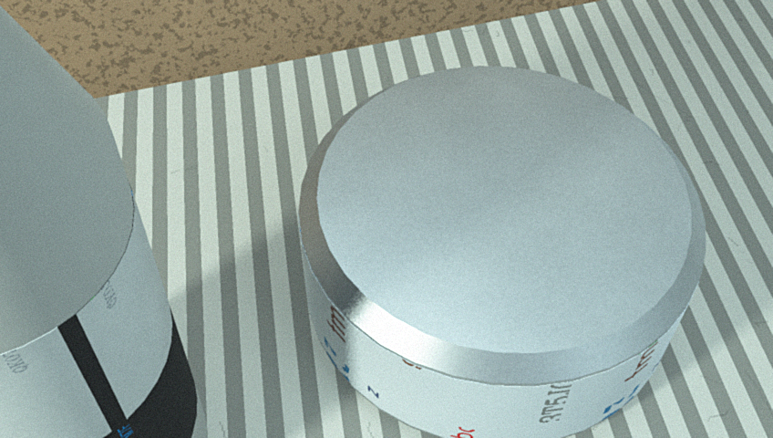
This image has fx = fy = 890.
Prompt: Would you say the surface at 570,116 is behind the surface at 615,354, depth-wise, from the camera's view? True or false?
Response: True

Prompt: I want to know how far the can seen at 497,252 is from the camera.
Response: 174 millimeters

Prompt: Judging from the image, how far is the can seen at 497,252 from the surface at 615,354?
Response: 30 millimeters

